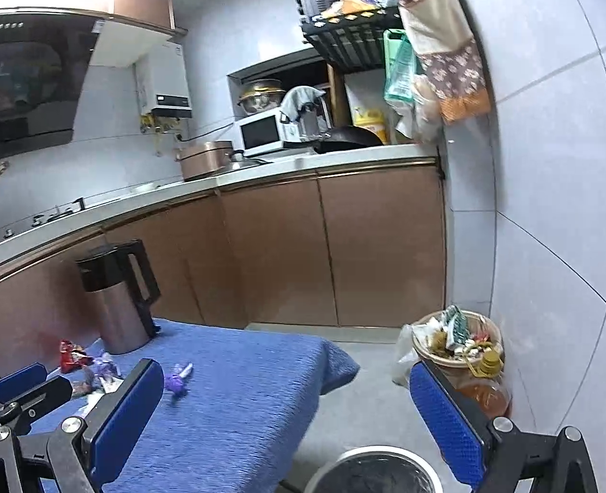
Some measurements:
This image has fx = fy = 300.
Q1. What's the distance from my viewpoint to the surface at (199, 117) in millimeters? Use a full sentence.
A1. The surface at (199, 117) has a depth from the camera of 1766 mm.

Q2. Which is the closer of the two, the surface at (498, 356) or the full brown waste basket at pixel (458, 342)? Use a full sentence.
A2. Of the surface at (498, 356) and the full brown waste basket at pixel (458, 342), nearest the camera position is the surface at (498, 356).

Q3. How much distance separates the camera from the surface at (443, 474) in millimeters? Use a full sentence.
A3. From the lens, the surface at (443, 474) is about 546 mm away.

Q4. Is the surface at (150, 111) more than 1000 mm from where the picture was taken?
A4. Yes.

